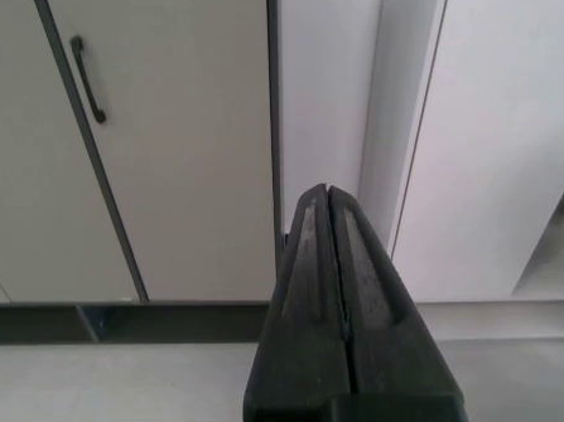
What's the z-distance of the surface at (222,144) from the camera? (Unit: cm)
Maybe 49.6 centimetres.

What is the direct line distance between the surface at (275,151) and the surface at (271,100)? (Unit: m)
Roughly 0.066 metres in a straight line.

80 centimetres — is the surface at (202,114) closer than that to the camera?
Yes.

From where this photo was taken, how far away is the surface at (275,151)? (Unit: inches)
The depth is 19.9 inches.

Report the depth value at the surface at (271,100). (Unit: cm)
About 46.6 centimetres.

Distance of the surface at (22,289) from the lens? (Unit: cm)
Depth: 67.1 centimetres.

